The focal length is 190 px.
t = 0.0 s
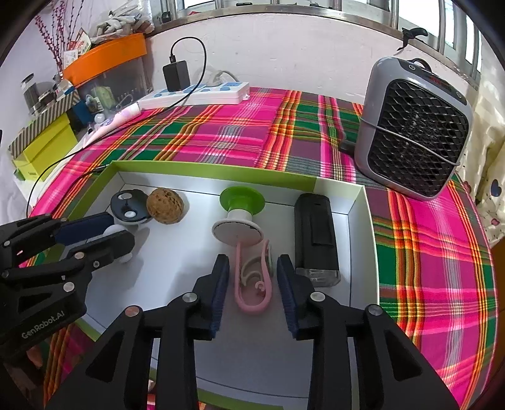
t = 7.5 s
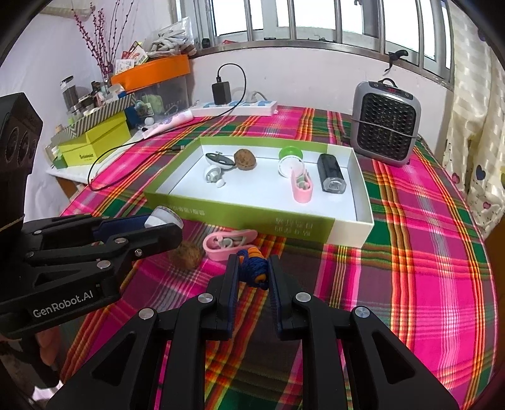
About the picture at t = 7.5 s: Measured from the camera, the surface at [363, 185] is 18.3 cm away.
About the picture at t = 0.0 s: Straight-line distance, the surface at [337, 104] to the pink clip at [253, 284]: 37.7 cm.
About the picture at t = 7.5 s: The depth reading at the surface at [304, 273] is 15.7 cm.
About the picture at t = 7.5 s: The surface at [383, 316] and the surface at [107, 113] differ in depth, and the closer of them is the surface at [383, 316].
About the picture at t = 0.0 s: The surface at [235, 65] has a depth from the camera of 38.5 cm.
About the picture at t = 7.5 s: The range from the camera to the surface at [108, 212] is 24.1 cm.
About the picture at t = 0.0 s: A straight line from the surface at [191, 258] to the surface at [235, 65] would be 47.3 cm long.
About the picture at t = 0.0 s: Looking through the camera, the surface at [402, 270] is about 11.6 cm away.
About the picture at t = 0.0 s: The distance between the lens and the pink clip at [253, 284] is 10.7 cm.
